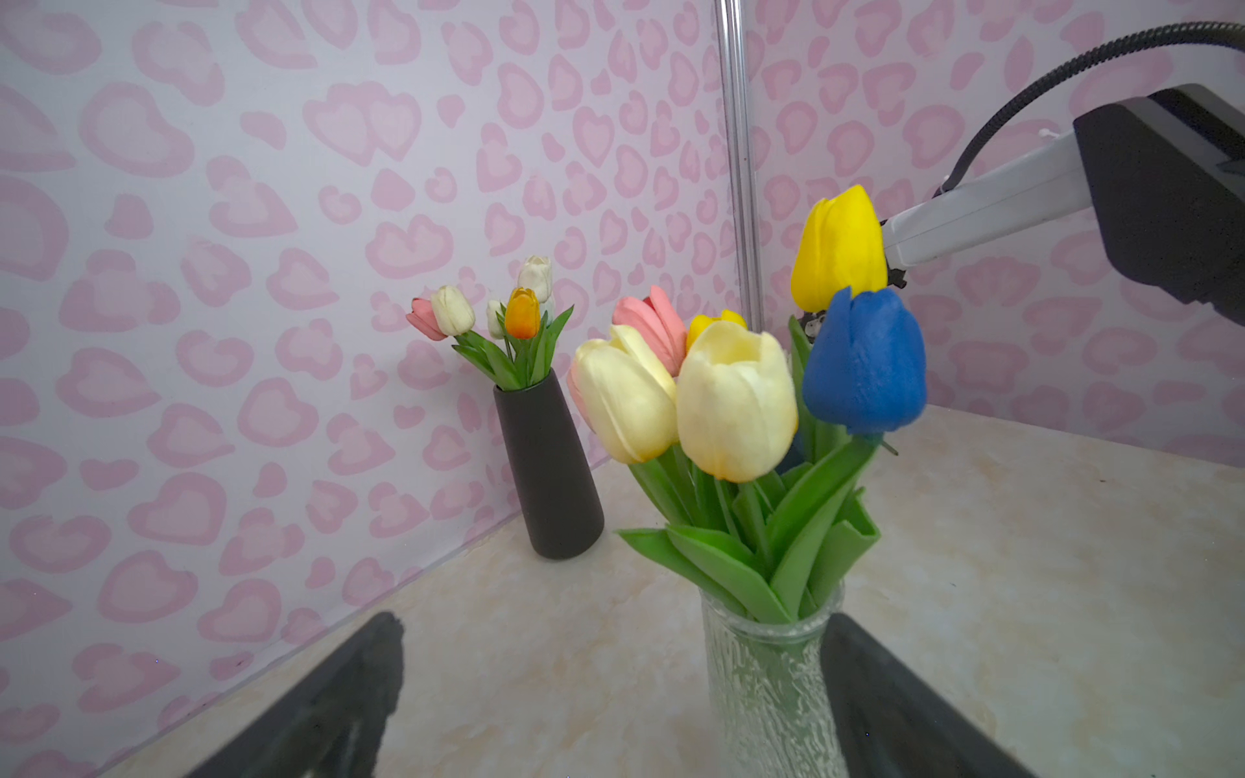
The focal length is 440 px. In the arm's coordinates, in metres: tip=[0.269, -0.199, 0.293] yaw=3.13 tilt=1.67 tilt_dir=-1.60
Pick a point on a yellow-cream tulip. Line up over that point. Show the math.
Yellow-cream tulip: pixel (736, 390)
Going straight down, the gripper lands: below the image
Offset right in the image ≈ 0.043 m
Offset up in the image ≈ 0.035 m
Image right, in the arm's axes = (cos(yaw), sin(yaw)) = (cos(3.13), sin(3.13)) = (-1.000, 0.012)
Image up, in the arm's axes = (-sin(yaw), cos(yaw)) = (-0.012, -1.000)
Move = offset right * image right + offset up * image up = 0.043 * (-1.000, 0.012) + 0.035 * (-0.012, -1.000) = (-0.043, -0.034) m
New position = tip + move = (0.269, -0.199) + (-0.043, -0.034) = (0.226, -0.233) m
Distance to move = sqrt((-0.043)^2 + (-0.034)^2) = 0.055 m
Lined up already (within 0.02 m)? 0.055 >= 0.02, so no
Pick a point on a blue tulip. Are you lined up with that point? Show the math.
Blue tulip: pixel (866, 360)
Going straight down, the gripper lands: below the image
Offset right in the image ≈ 0.086 m
Offset up in the image ≈ 0.054 m
Image right, in the arm's axes = (cos(yaw), sin(yaw)) = (cos(3.13), sin(3.13)) = (-1.000, 0.012)
Image up, in the arm's axes = (-sin(yaw), cos(yaw)) = (-0.012, -1.000)
Move = offset right * image right + offset up * image up = 0.086 * (-1.000, 0.012) + 0.054 * (-0.012, -1.000) = (-0.087, -0.053) m
New position = tip + move = (0.269, -0.199) + (-0.087, -0.053) = (0.182, -0.252) m
Distance to move = sqrt((-0.087)^2 + (-0.053)^2) = 0.102 m
Lined up (within 0.02 m)? 0.102 >= 0.02, so no
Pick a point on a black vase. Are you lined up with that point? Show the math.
Black vase: pixel (559, 500)
Going straight down, the gripper lands: below the image
Offset right in the image ≈ -0.091 m
Offset up in the image ≈ 0.361 m
Image right, in the arm's axes = (cos(yaw), sin(yaw)) = (cos(3.13), sin(3.13)) = (-1.000, 0.012)
Image up, in the arm's axes = (-sin(yaw), cos(yaw)) = (-0.012, -1.000)
Move = offset right * image right + offset up * image up = -0.091 * (-1.000, 0.012) + 0.361 * (-0.012, -1.000) = (0.087, -0.362) m
New position = tip + move = (0.269, -0.199) + (0.087, -0.362) = (0.356, -0.561) m
Distance to move = sqrt(0.087^2 + (-0.362)^2) = 0.372 m
Lined up (within 0.02 m)? 0.372 >= 0.02, so no
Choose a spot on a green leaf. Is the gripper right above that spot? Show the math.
Green leaf: pixel (650, 541)
Going straight down, the gripper lands: below the image
Offset right in the image ≈ 0.012 m
Offset up in the image ≈ 0.056 m
Image right, in the arm's axes = (cos(yaw), sin(yaw)) = (cos(3.13), sin(3.13)) = (-1.000, 0.012)
Image up, in the arm's axes = (-sin(yaw), cos(yaw)) = (-0.012, -1.000)
Move = offset right * image right + offset up * image up = 0.012 * (-1.000, 0.012) + 0.056 * (-0.012, -1.000) = (-0.013, -0.056) m
New position = tip + move = (0.269, -0.199) + (-0.013, -0.056) = (0.256, -0.255) m
Distance to move = sqrt((-0.013)^2 + (-0.056)^2) = 0.057 m
Lined up (within 0.02 m)? 0.057 >= 0.02, so no
